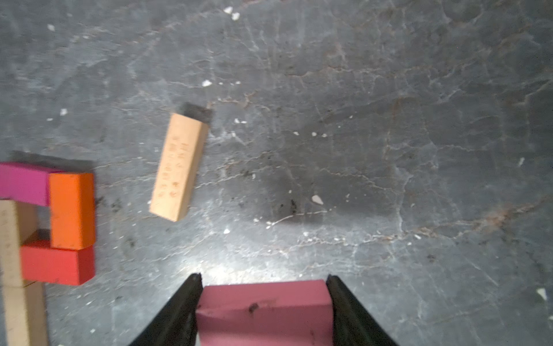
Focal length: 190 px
Quick one: depth of point x=145, y=270? Report lengths in cm. Number only.
17.0

Between point x=196, y=60 and point x=124, y=165, what's the distance? Report lengths in cm. Number only.
10.2

I need to know which is nearer the camera, point x=52, y=163 or point x=196, y=60.
point x=196, y=60

Distance between point x=145, y=270 and point x=168, y=225 please
Report lengths in cm. Number only.
4.5

